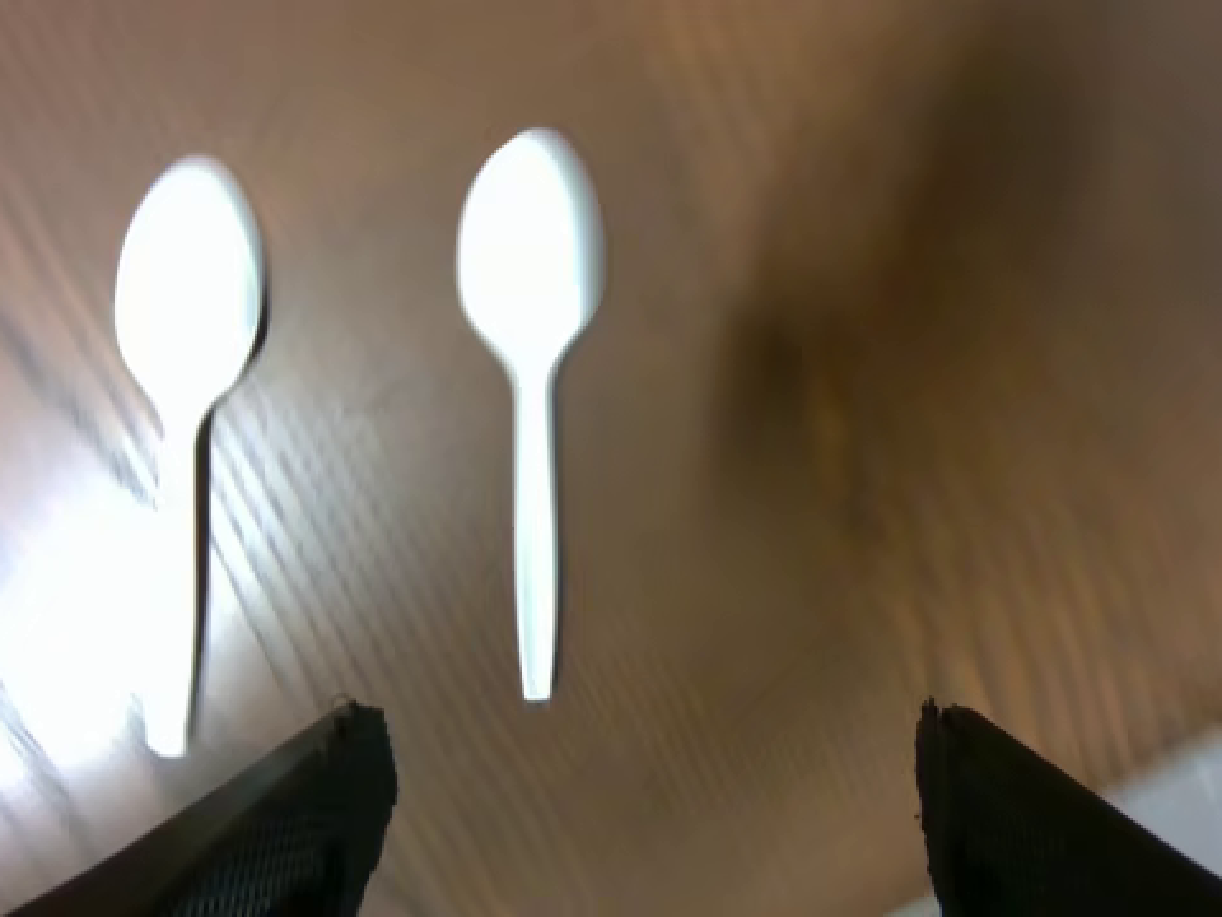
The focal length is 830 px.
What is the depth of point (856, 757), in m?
0.287
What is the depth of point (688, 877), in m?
0.284
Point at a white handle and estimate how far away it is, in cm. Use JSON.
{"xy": [533, 390], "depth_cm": 24.8}
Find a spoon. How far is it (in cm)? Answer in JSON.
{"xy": [528, 225], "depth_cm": 23.9}
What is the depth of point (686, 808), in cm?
28.0
